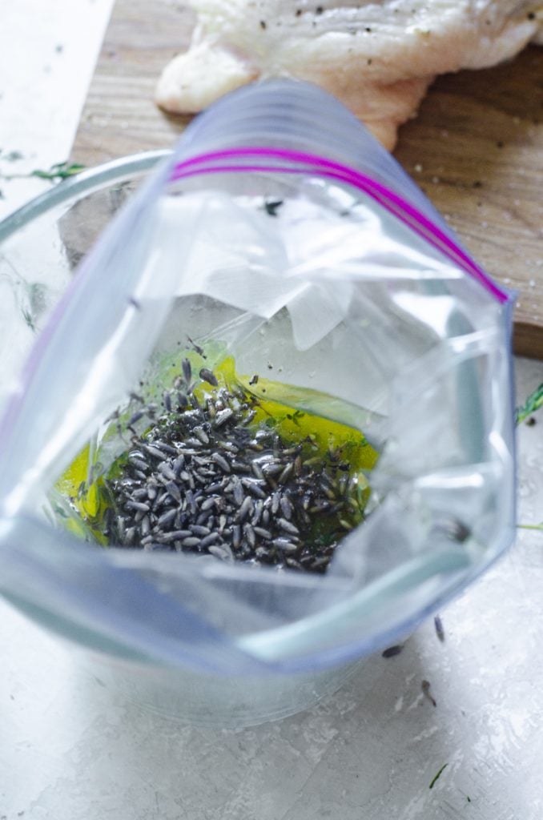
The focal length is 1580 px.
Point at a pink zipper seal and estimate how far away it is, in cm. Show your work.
Location: (339, 175)
Endpoints: (182, 161), (509, 296)
Size in pixels = √((509 - 182)² + (296 - 161)²) = 354 px
Actual size ≈ 9.5 cm
Distance from the camera = focal length × actual size / size in pixels = 1580 × 9.5 / 354 = 42.4 cm
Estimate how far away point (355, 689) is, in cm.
49.5
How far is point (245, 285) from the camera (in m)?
0.464
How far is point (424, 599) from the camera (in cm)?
38.4
